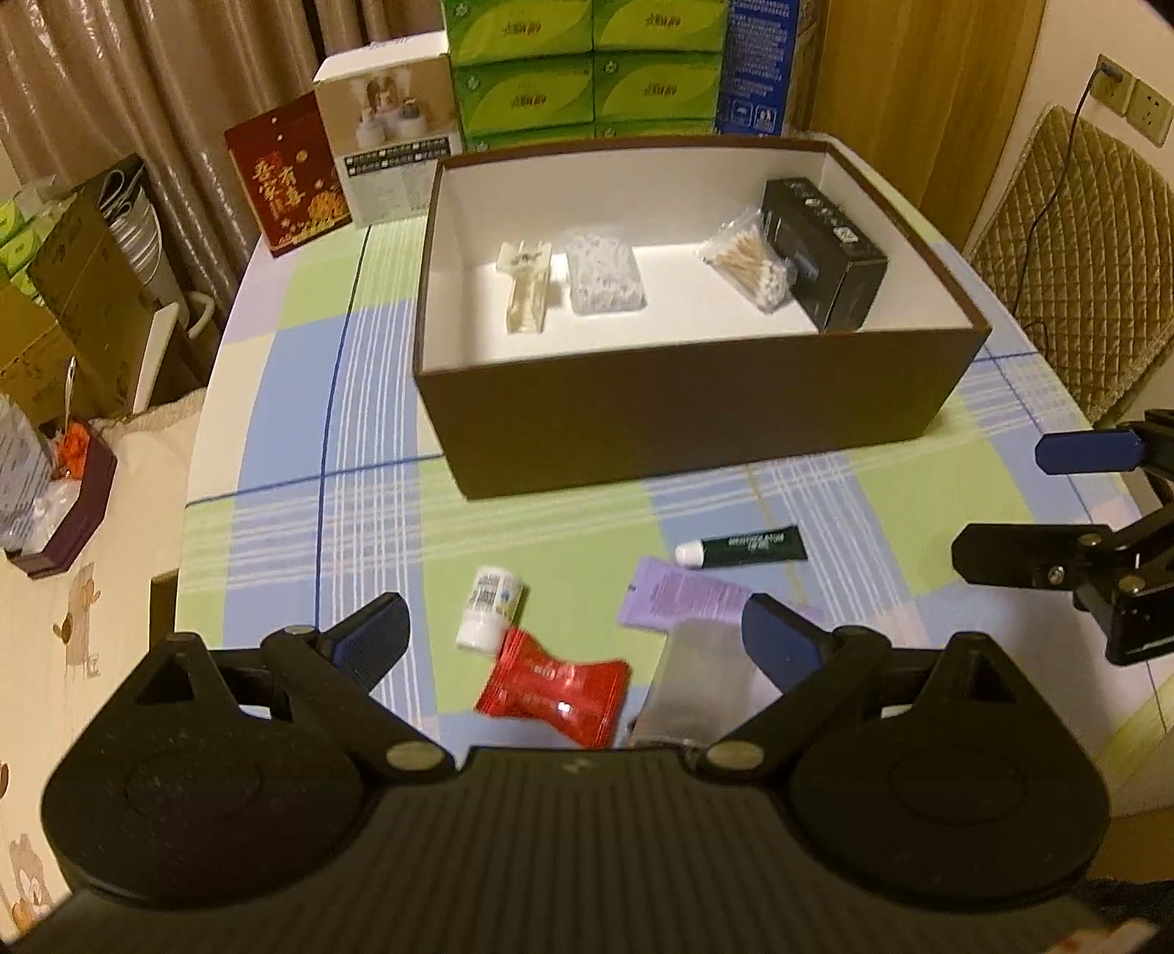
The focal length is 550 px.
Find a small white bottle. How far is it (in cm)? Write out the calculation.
Pixel: (489, 605)
Endpoints: (466, 603), (515, 620)
Size in pixels = sqrt((515 - 466)^2 + (620 - 603)^2) = 52 px
Real size ≈ 2.8 cm
Depth = focal length * real size / size in pixels = 550 * 2.8 / 52 = 29.6 cm
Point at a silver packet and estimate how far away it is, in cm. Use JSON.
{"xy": [698, 686], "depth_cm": 24.0}
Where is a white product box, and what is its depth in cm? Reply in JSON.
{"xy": [388, 139], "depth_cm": 44.4}
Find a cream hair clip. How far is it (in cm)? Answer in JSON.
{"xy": [525, 282], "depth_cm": 40.8}
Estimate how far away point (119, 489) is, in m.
0.69
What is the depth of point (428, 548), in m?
0.33
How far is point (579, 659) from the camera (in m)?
0.29
